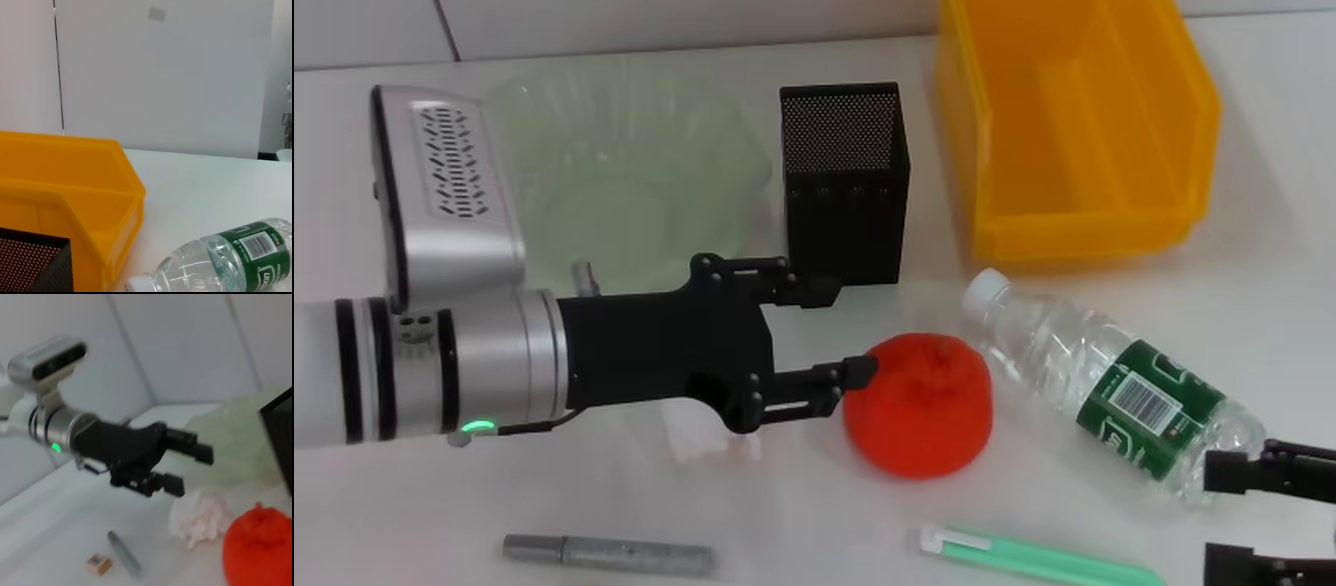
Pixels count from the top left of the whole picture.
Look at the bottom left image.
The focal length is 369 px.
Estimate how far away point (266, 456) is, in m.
0.47
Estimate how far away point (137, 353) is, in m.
1.02
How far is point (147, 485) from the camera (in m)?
0.37
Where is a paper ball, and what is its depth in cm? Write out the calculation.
Position in the image: (201, 519)
Edges: (173, 535), (223, 500)
Size in pixels = √((223 − 173)² + (535 − 500)²) = 61 px
Actual size ≈ 7.2 cm
Distance = focal length × actual size ÷ size in pixels = 369 × 7.2 ÷ 61 = 43.6 cm
